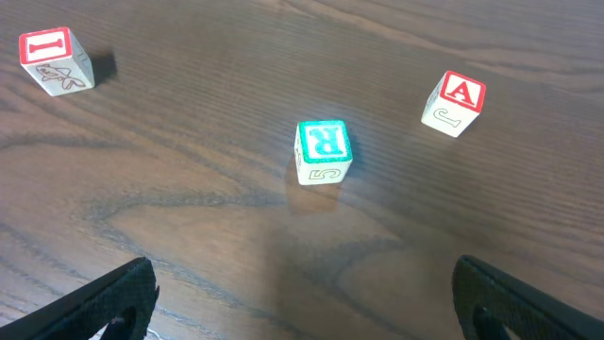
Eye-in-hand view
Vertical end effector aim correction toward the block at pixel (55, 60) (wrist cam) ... up
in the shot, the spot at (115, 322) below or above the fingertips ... below
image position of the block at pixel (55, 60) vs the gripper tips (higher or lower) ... higher
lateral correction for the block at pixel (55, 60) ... left
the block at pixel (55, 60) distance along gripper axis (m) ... 0.133
